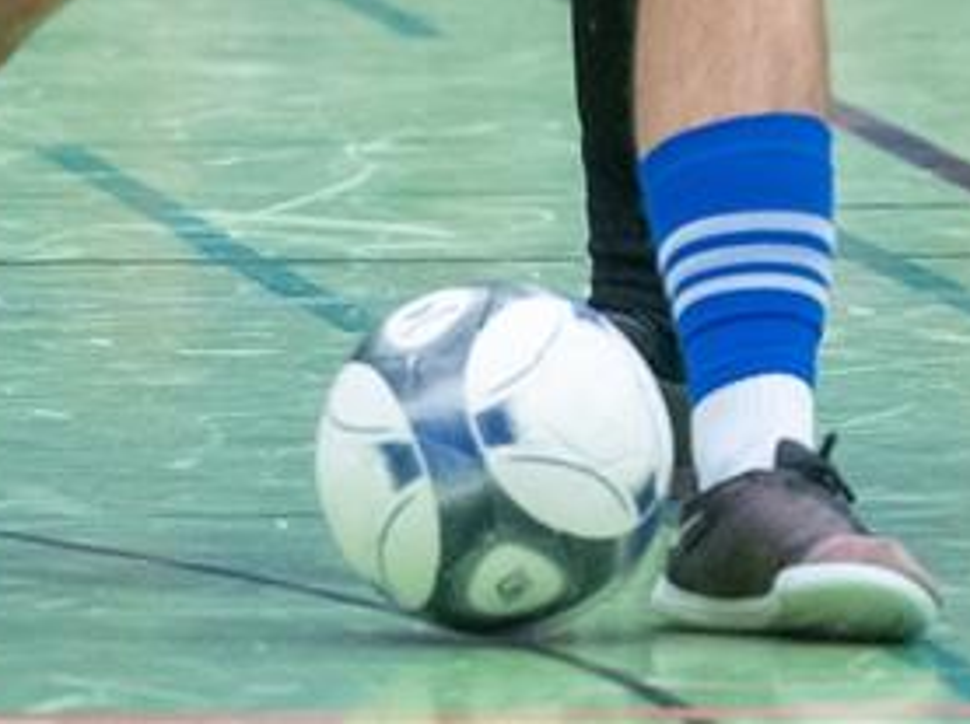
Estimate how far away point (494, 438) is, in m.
8.594
